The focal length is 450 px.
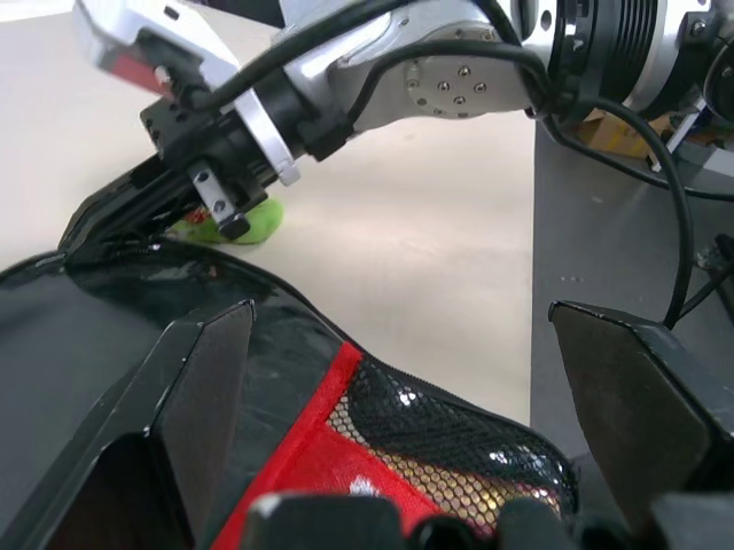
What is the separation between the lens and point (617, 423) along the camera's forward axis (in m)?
0.08

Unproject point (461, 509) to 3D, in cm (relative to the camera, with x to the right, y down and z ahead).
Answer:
(3.5, 8.7, 16.7)

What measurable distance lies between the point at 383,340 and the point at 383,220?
0.397 feet

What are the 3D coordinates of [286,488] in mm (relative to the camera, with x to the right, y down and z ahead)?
(-30, 80, 168)

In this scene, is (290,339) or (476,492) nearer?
(476,492)

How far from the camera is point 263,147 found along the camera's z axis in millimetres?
201

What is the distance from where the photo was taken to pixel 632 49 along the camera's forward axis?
191 mm

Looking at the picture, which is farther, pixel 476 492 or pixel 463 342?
pixel 463 342

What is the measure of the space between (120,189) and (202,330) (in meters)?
0.18

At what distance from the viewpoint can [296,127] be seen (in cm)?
20.9

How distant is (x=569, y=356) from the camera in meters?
0.10

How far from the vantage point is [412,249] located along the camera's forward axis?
32.6cm

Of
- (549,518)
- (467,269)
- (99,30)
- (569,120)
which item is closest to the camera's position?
(549,518)

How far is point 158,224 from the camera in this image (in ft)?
0.82

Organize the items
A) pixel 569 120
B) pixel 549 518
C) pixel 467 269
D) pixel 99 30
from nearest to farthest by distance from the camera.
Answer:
pixel 549 518 < pixel 99 30 < pixel 569 120 < pixel 467 269

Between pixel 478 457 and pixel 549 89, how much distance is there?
0.16 metres

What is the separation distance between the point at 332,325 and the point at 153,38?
0.15 m

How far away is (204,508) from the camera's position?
0.07 m

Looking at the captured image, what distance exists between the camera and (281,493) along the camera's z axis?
171mm

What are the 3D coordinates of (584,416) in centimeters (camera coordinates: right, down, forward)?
(4.3, 2.8, 8.9)

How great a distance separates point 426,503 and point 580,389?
0.336ft

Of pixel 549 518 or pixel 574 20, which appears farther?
pixel 574 20

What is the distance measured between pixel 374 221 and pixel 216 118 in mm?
161
